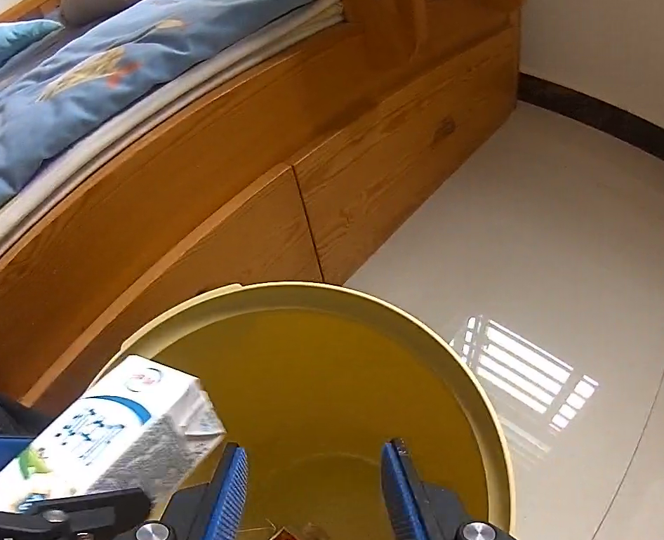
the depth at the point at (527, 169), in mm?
Estimated at 776 mm.
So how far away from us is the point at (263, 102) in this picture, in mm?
Its depth is about 415 mm.
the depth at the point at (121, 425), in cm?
Its depth is about 15.1 cm.
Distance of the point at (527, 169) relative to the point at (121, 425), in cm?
approx 82.6 cm
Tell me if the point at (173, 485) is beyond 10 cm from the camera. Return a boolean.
true
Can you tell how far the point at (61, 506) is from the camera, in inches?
It's 4.2 in away.
